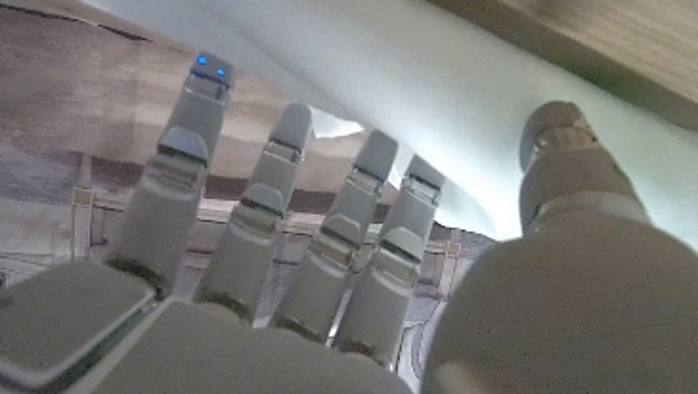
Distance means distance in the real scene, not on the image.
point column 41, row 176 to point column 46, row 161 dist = 2.3 cm
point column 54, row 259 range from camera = 60.6 cm
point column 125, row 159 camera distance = 61.1 cm
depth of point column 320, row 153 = 69.9 cm
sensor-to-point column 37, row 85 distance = 57.8 cm
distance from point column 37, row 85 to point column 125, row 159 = 14.7 cm
